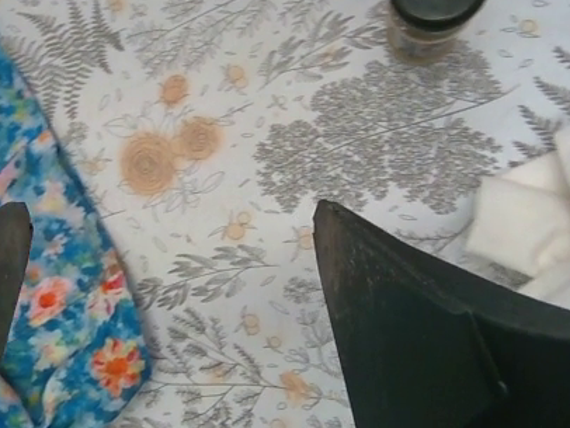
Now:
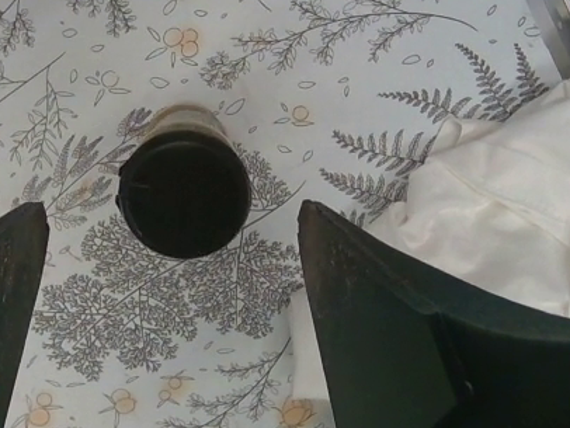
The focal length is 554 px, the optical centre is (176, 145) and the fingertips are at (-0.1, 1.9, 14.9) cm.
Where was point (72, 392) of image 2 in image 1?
[267, 217]
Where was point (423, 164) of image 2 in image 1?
out of view
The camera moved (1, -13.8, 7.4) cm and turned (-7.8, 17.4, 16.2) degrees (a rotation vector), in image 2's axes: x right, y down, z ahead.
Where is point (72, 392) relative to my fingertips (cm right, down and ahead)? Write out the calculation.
In image 1: (267, 217)
Lens distortion: small
Corrected for the turn = (267, 217) rotated by (7.8, -17.4, -16.2) degrees = (105, 137)
Shift in y = 137 - 392 = -255 px
Pixels from centre = 137 - 145 = -8 px
Depth = (focal length * move down - pixels from centre * move ahead) / shift = (554 * (-13.8) - (-8) * 7.4) / (-255) = (-7645.2 - (-59.2)) / (-255) = -7586 / (-255) = 29.7 cm
Right of the camera = (x - centre x) * depth / focal length = (72 - 176) * 29.7 / 554 = -5.6 cm
Down from the camera = (y - centre y) * depth / focal length = (392 - 145) * 29.7 / 554 = 13.2 cm
From the fingertips = (right, down, depth) - fingertips = (-5.6, 13.2, 29.7) - (-0.1, 1.9, 14.9) = (-5.5, 11.3, 14.8) cm
Is that point where the fingertips would close? no
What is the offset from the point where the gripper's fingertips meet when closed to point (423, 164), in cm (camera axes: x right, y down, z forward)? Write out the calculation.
In image 1: out of view, so can't triangulate
Depth ≈ 25.5 cm
Right of the camera = (x - centre x) * depth / focal length = (423 - 176) * 25.5 / 554 = 11.4 cm
Down from the camera = (y - centre y) * depth / focal length = (164 - 145) * 25.5 / 554 = 0.9 cm
From the fingertips = (right, down, depth) - fingertips = (11.4, 0.9, 25.5) - (-0.1, 1.9, 14.9) = (11.5, -1.0, 10.6) cm
Is that point where the fingertips would close? no
